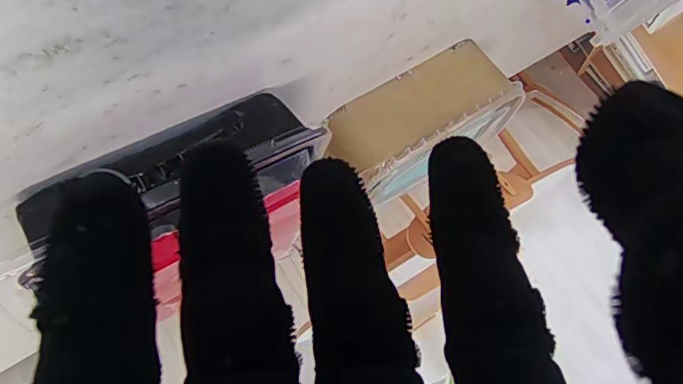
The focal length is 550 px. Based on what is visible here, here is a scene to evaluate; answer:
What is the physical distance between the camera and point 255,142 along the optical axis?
27.6 cm

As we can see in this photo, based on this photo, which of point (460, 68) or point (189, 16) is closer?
point (189, 16)

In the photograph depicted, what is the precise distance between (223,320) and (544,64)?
29.68 inches

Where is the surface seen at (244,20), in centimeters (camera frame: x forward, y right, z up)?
(22.8, -3.8, 7.0)

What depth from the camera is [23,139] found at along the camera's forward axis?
8.61 inches

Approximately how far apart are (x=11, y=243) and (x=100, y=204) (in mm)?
215

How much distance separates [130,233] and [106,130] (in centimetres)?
15.7

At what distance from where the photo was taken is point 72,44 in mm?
188

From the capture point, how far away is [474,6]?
0.36 meters

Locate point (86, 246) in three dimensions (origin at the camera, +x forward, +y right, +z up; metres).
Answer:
(0.098, -0.042, -0.009)

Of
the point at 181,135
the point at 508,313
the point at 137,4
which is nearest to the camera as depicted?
the point at 508,313

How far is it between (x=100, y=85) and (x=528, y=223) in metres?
0.52

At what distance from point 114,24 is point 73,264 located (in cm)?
11.8

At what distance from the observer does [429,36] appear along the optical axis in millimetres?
360

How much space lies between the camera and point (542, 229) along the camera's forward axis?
0.61 metres

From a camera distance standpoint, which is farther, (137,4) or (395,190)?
(395,190)

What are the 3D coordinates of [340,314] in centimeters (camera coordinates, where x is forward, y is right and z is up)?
(10.4, 0.0, -2.3)

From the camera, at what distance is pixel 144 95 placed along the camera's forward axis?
236 millimetres

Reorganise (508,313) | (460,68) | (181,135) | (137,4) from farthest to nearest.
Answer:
(460,68)
(181,135)
(137,4)
(508,313)

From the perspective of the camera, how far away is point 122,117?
24.1 centimetres

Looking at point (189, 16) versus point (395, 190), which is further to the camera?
point (395, 190)

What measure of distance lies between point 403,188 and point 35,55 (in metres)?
0.30

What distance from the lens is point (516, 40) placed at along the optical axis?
489 millimetres
